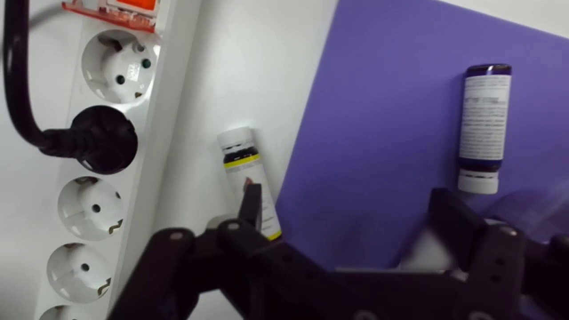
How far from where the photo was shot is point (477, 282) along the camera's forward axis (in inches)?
3.24

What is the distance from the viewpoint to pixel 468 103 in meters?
0.206

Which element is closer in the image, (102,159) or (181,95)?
(102,159)

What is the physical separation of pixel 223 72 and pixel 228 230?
13.5 centimetres

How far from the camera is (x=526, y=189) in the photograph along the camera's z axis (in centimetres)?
22.0

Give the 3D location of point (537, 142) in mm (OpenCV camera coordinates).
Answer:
(166, -13, 216)

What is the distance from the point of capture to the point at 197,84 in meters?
0.219

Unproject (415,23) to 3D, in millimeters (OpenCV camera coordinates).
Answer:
(83, -88, 208)

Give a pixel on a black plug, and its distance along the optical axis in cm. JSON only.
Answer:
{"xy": [104, 140], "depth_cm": 17.5}

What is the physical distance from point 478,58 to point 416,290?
181mm

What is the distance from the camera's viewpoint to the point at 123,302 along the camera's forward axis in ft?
0.266

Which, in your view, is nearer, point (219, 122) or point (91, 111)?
point (91, 111)

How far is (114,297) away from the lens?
0.676ft

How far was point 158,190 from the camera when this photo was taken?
0.224 metres

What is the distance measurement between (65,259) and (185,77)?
5.53 inches

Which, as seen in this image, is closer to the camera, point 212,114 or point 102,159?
point 102,159

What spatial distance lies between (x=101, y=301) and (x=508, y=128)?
0.285 meters

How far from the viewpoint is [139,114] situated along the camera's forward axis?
18.6cm
